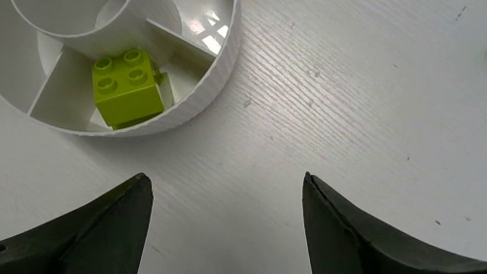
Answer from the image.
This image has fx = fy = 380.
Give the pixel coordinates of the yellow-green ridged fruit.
yellow-green ridged fruit not visible
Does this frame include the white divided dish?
yes
